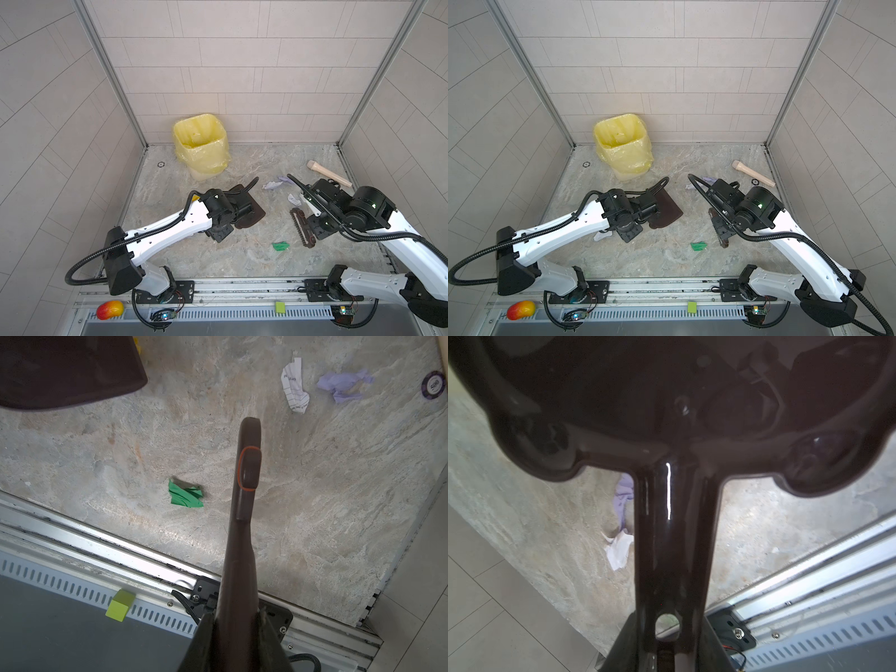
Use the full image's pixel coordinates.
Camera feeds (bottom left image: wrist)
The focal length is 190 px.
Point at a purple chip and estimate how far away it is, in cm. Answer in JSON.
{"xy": [432, 385], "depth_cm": 31.9}
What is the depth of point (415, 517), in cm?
36.1
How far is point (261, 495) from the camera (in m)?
0.334
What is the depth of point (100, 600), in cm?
34.2
